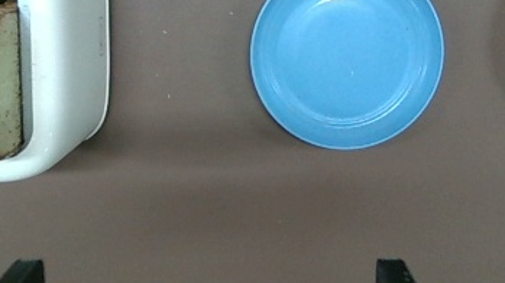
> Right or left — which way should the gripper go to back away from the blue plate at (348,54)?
Left
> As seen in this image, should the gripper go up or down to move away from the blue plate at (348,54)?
Down
